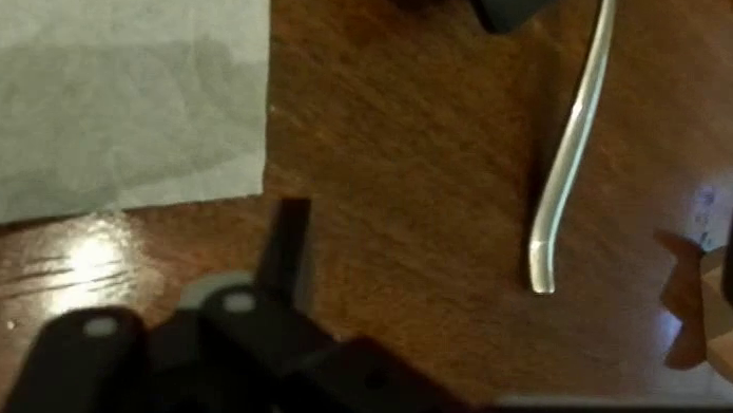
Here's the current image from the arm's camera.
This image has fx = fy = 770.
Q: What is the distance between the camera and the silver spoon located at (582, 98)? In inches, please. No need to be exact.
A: 12
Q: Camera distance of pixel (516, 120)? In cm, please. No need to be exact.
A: 28
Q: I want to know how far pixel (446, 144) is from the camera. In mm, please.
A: 263
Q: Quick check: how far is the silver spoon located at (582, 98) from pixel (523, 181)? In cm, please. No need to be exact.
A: 4
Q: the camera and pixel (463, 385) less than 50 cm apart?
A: Yes
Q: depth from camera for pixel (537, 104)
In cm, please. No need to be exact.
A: 29
